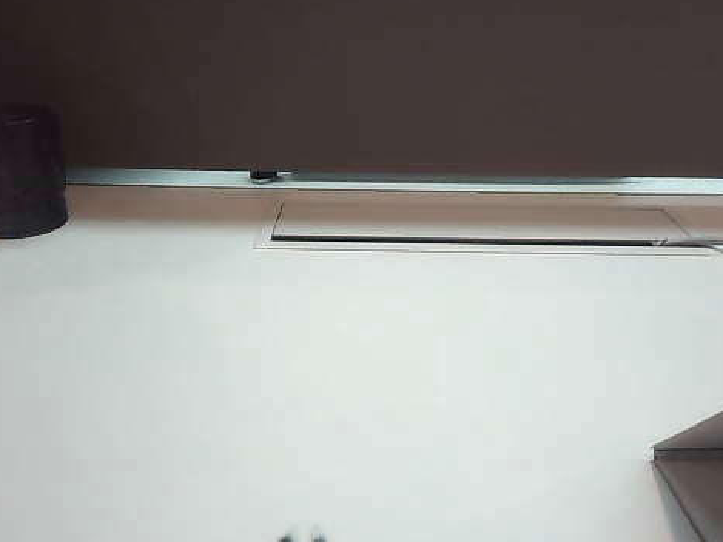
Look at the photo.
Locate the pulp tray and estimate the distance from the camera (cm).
I don't see a pulp tray.
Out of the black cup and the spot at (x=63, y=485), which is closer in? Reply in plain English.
The closer one is the spot at (x=63, y=485).
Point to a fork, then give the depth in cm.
I don't see a fork.
